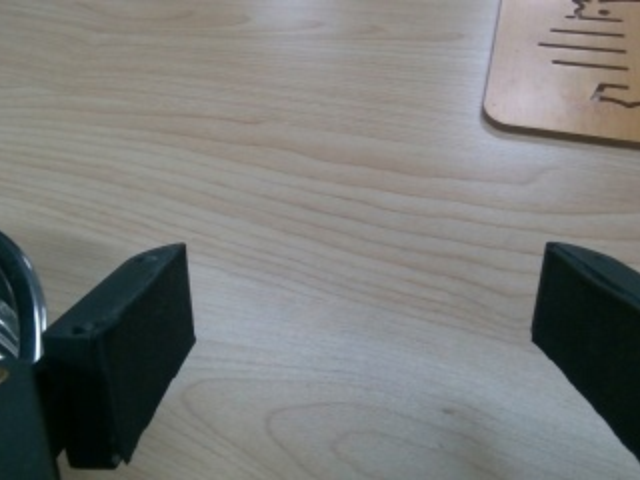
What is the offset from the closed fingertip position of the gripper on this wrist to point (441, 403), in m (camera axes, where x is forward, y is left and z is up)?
(0.019, -0.026, -0.041)

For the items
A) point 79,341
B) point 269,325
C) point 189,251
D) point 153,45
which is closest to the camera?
point 79,341

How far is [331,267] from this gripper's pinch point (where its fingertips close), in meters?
0.053

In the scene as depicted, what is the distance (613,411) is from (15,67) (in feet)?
1.138

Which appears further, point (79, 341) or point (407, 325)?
point (407, 325)

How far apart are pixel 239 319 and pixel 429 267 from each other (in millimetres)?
72

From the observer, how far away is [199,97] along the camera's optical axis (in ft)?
0.773

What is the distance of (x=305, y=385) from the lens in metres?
0.139

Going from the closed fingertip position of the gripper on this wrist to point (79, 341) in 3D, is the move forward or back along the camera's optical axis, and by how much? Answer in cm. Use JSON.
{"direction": "back", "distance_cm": 4.8}

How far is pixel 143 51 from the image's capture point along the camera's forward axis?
27.0 centimetres

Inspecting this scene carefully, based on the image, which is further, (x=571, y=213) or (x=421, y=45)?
(x=421, y=45)

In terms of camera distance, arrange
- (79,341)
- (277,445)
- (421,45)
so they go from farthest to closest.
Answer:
(421,45), (277,445), (79,341)

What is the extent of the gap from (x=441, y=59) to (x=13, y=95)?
0.248m

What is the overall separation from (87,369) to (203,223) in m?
0.122

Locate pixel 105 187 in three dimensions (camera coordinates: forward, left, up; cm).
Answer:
(20.3, 10.0, 2.5)

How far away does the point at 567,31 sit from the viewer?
0.231 metres

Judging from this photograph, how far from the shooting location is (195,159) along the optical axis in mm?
207

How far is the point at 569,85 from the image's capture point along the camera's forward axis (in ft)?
0.675

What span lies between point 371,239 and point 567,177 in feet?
0.285

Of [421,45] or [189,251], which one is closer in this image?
[189,251]

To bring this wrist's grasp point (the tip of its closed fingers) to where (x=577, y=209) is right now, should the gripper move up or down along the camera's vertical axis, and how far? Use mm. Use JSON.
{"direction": "up", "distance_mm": 21}

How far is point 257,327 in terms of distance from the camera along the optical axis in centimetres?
15.3

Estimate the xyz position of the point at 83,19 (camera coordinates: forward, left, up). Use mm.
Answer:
(304, 166, 155)

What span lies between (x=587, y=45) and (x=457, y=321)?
0.176 m

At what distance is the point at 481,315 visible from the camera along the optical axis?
0.147 metres

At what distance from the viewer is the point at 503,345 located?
14.0cm

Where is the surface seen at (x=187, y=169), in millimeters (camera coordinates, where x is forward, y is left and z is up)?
(204, 62, 33)
